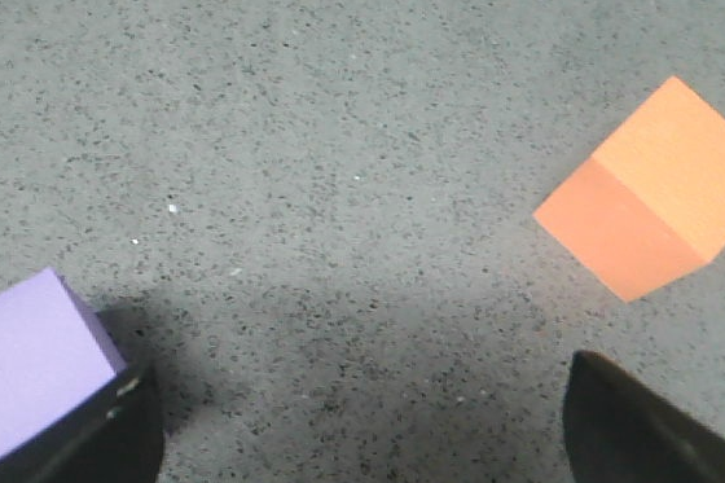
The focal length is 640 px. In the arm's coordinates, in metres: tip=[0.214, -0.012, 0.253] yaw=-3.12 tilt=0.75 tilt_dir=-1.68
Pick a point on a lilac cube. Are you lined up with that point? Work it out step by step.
Lilac cube: pixel (23, 364)
Where the gripper would land if lowered straight down: (334, 452)
Gap right in the picture ≈ -0.097 m
Gap up in the picture ≈ 0.022 m
Picture right, in the arm's axes = (cos(yaw), sin(yaw)) = (cos(-3.12), sin(-3.12)) = (-1.000, -0.022)
Picture up, in the arm's axes = (-sin(yaw), cos(yaw)) = (0.022, -1.000)
Move = gap right × picture right + gap up × picture up = -0.097 × (-1.000, -0.022) + 0.022 × (0.022, -1.000) = (0.097, -0.020) m
New position = tip + move = (0.214, -0.012) + (0.097, -0.020) = (0.311, -0.032) m
Distance to move = √(0.097² + (-0.020)²) = 0.099 m
Lined up (within 0.02 m)? 0.099 ≥ 0.02, so no
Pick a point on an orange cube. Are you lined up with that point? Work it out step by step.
Orange cube: pixel (658, 188)
Where the gripper would land if lowered straight down: (334, 452)
Gap right in the picture ≈ 0.123 m
Gap up in the picture ≈ 0.092 m
Picture right, in the arm's axes = (cos(yaw), sin(yaw)) = (cos(-3.12), sin(-3.12)) = (-1.000, -0.022)
Picture up, in the arm's axes = (-sin(yaw), cos(yaw)) = (0.022, -1.000)
Move = gap right × picture right + gap up × picture up = 0.123 × (-1.000, -0.022) + 0.092 × (0.022, -1.000) = (-0.121, -0.095) m
New position = tip + move = (0.214, -0.012) + (-0.121, -0.095) = (0.093, -0.107) m
Distance to move = √((-0.121)² + (-0.095)²) = 0.154 m
Lined up (within 0.02 m)? 0.154 ≥ 0.02, so no
